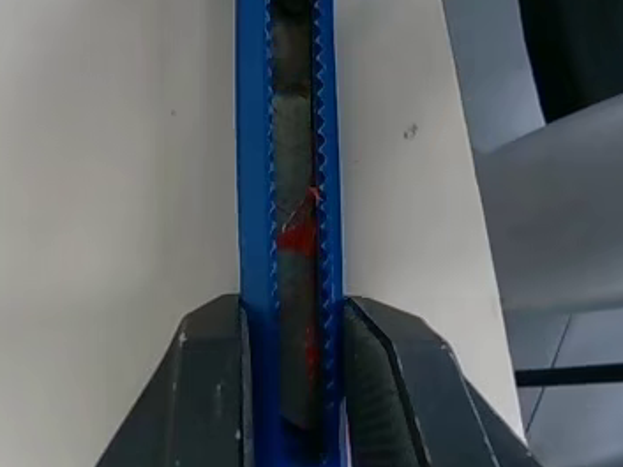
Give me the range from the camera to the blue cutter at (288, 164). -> Roughly 10.1 centimeters
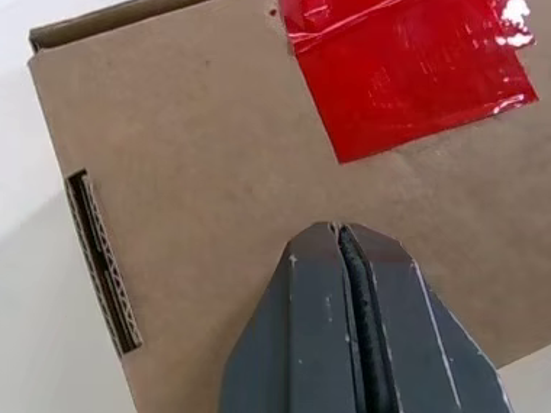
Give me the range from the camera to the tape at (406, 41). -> Roughly 11.5 centimeters
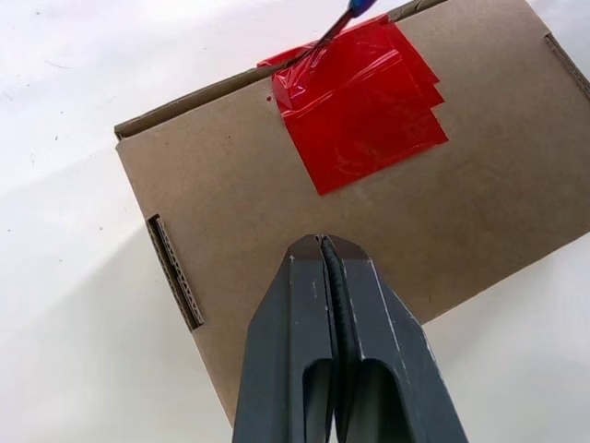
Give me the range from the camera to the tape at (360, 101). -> Roughly 11.5 centimeters
